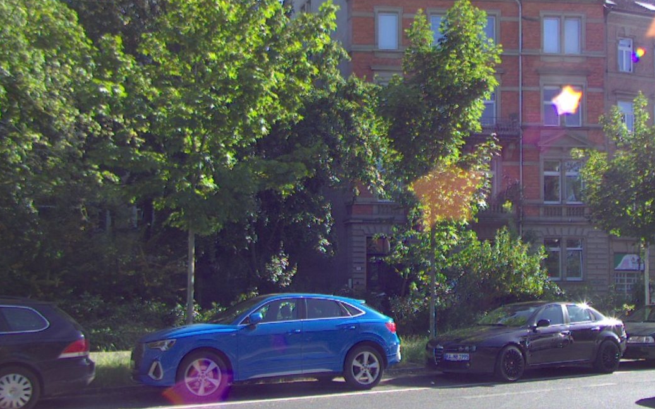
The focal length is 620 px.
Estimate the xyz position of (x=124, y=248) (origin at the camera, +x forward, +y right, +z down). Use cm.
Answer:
(1720, -552, 117)

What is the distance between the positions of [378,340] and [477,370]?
2113mm

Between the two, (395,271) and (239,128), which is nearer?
(239,128)

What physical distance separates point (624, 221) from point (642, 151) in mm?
1903

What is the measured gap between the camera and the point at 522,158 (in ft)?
104

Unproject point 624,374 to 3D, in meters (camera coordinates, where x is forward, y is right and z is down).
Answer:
(10.45, 5.22, 2.85)

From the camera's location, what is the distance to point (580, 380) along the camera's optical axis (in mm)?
9369

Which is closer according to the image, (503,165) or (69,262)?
(69,262)

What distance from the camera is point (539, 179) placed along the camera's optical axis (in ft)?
104

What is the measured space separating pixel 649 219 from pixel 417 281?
6848 millimetres

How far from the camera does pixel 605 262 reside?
31.4 metres

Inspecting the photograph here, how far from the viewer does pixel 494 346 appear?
1087 cm

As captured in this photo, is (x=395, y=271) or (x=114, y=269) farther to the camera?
(x=395, y=271)

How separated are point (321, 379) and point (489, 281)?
39.7 ft

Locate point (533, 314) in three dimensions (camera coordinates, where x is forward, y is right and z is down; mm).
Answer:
(11421, 3889, 1983)

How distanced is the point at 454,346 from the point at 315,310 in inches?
112

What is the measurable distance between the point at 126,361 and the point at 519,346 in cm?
678

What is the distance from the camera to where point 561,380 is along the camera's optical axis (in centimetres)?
944

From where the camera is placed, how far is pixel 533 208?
103 feet

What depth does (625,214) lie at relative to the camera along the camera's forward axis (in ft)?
56.9

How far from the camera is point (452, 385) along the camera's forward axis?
9058 mm

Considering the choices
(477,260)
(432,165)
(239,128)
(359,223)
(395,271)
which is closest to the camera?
(239,128)

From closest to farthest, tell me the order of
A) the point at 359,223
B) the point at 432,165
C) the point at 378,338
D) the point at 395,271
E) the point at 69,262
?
the point at 378,338, the point at 432,165, the point at 69,262, the point at 395,271, the point at 359,223
